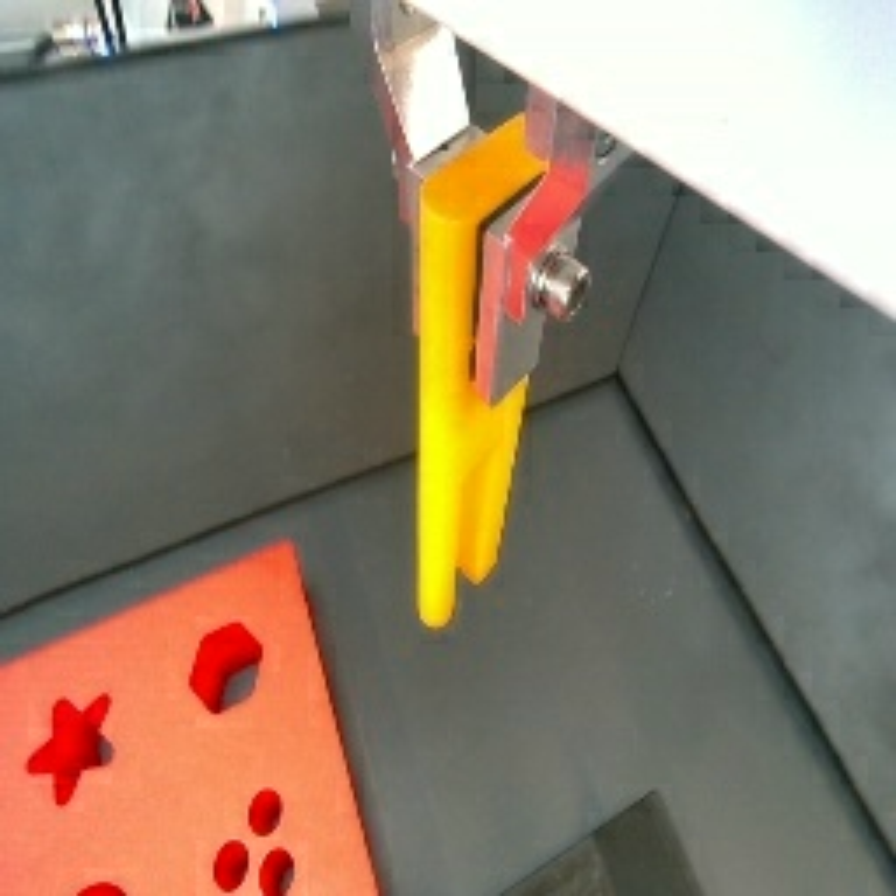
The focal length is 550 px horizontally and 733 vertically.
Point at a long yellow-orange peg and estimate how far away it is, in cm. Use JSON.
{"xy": [467, 446], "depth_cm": 16.7}
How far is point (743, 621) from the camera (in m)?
0.353
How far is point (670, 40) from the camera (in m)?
0.070
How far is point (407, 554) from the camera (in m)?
0.361
